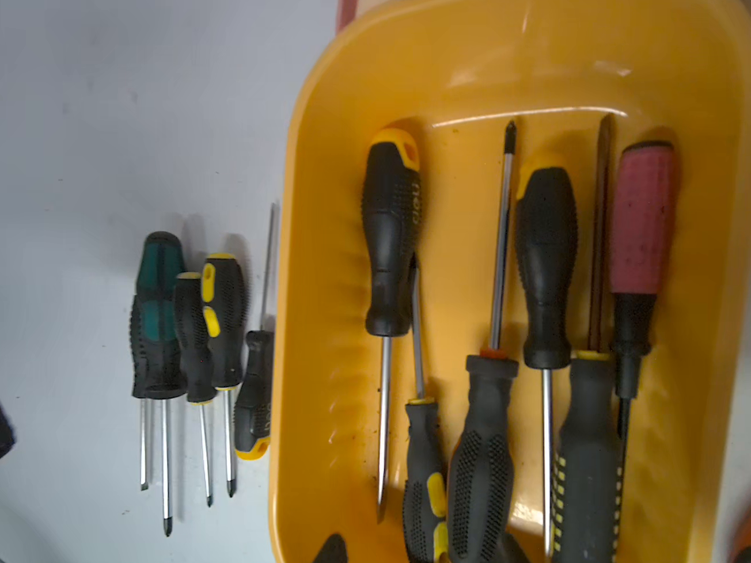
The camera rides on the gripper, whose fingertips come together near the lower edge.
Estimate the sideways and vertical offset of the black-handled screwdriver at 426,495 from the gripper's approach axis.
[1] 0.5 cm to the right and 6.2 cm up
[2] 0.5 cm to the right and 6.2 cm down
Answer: 2
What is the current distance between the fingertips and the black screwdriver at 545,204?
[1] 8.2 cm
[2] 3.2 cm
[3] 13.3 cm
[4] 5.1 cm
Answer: 3
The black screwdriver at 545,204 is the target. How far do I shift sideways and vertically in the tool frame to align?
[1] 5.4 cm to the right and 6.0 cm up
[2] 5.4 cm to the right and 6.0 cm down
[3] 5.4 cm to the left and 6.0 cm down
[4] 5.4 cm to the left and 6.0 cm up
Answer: 1
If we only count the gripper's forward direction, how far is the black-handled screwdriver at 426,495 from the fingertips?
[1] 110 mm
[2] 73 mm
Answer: 2
